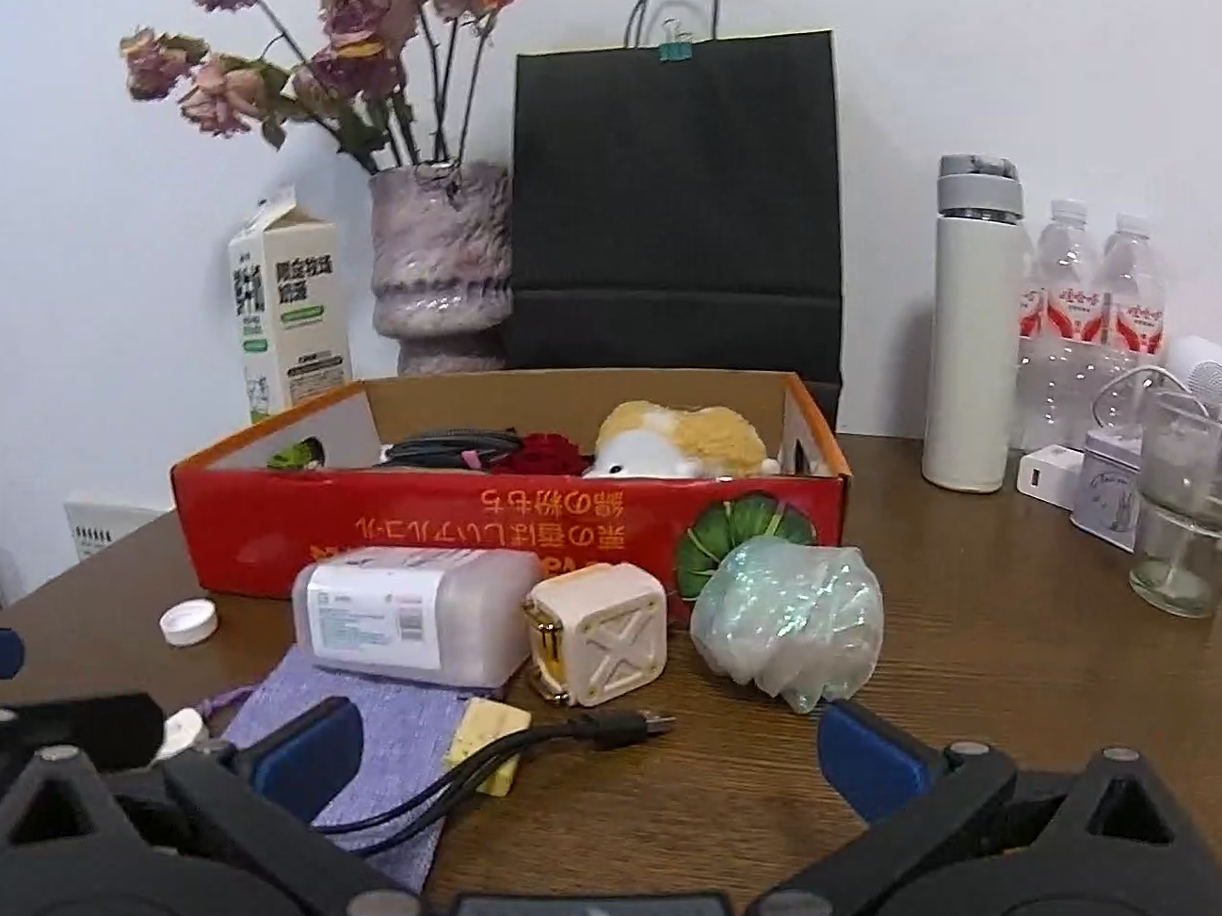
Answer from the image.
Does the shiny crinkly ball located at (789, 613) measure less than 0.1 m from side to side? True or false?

true

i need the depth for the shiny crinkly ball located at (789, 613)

It's 22.3 cm away.

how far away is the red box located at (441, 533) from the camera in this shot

Somewhere near 29.8 cm.

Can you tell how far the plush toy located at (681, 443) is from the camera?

Estimated at 39.9 cm.

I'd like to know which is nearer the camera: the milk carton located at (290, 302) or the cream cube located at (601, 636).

The cream cube is in front.

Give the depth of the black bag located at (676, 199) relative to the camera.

The depth is 47.0 cm.

